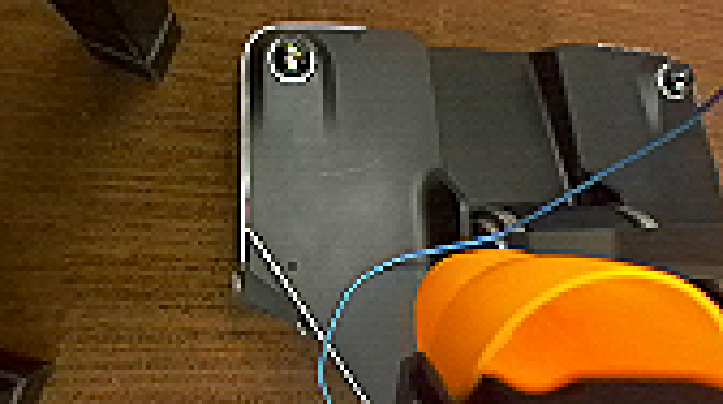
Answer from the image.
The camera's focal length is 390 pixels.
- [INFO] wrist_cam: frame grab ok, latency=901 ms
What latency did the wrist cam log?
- 901 ms
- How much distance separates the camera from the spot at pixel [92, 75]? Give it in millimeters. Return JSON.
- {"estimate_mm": 585}
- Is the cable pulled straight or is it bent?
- It's bent, curving down toward the bottom of the frame.
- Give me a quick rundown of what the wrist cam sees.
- A dark grey plastic-looking piece with round metallic-looking spots at its top corners sits on a brown wood-grain surface. A thin blue cable runs across it, and a curved orange part fills the lower right. There are also dark objects at the left edge.
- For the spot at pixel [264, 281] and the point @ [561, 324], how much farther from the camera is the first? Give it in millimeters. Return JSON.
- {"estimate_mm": 235}
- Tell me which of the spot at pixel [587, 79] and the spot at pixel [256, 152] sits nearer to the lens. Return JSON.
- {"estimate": "spot at pixel [256, 152]"}
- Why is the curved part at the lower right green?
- It isn't green, that curved part is orange.
